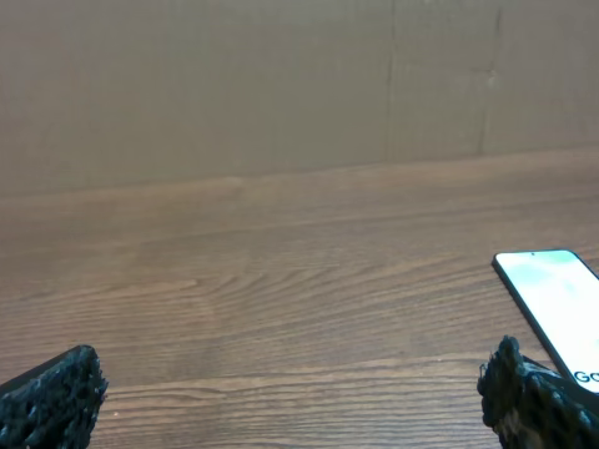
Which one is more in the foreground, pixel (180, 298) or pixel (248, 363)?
pixel (248, 363)
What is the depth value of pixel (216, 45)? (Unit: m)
0.541
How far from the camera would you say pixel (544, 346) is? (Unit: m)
0.298
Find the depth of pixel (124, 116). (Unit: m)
0.580
